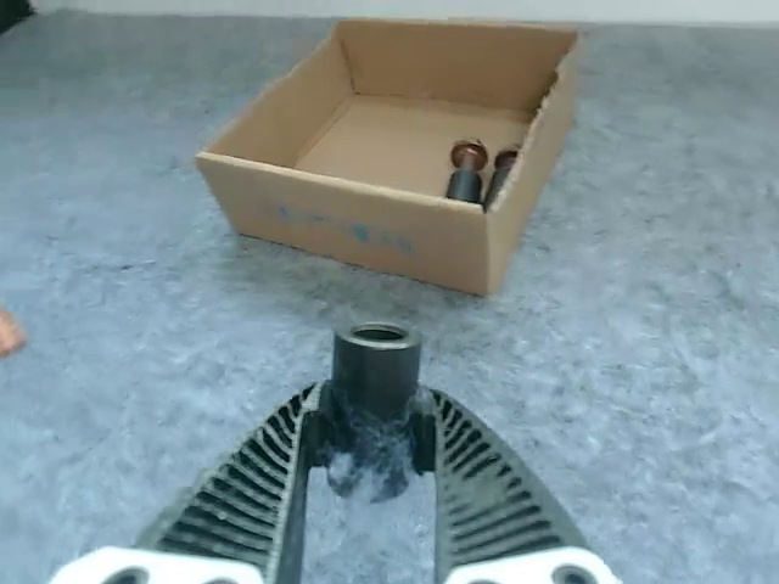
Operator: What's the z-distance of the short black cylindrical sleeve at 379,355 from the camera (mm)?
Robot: 106 millimetres
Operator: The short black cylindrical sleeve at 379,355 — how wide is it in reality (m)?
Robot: 0.017 metres
